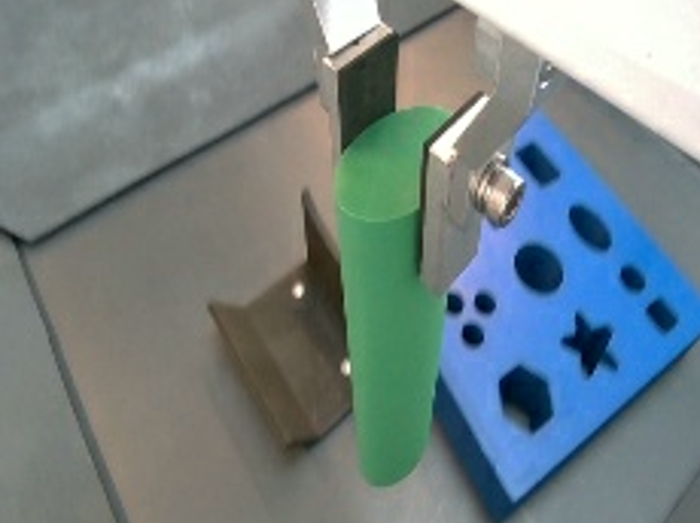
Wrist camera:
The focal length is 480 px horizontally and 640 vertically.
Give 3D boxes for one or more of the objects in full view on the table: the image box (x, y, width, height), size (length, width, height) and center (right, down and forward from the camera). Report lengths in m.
dark metal bracket: [210, 192, 143, 255], [0.119, 0.106, 0.050], [-0.042, 0.058, 0.399] m

